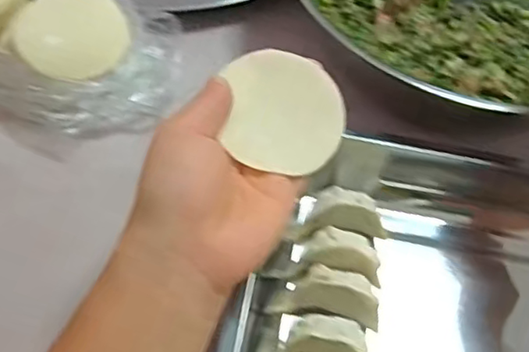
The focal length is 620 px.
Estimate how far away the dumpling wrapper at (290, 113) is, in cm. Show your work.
Endpoints: (282, 51), (283, 177)
True size ~ 7.1 cm
Size in pixels = sqrt((283 - 282)**2 + (177 - 51)**2) = 126 px
Distance = focal length * true size / size in pixels = 620 * 7.1 / 126 = 34.9 cm
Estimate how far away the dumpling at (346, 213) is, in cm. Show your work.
Endpoints: (298, 233), (384, 231)
True size ~ 5.8 cm
Size in pixels = sqrt((384 - 298)**2 + (233 - 231)**2) = 86 px
Distance = focal length * true size / size in pixels = 620 * 5.8 / 86 = 41.8 cm
